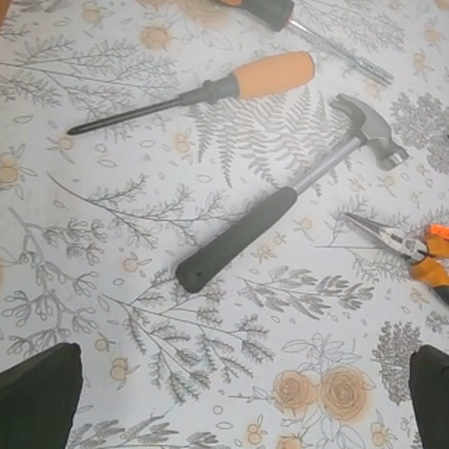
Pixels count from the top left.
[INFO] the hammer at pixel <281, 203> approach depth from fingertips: 21 cm
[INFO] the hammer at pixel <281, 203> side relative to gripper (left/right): Right
